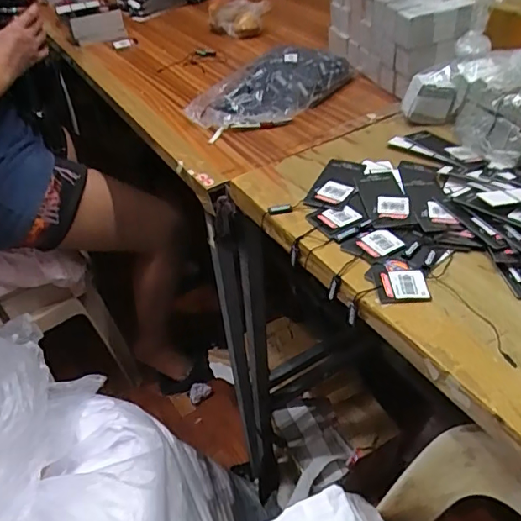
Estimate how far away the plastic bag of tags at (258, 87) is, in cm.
80.4
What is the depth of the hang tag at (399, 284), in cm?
49.8
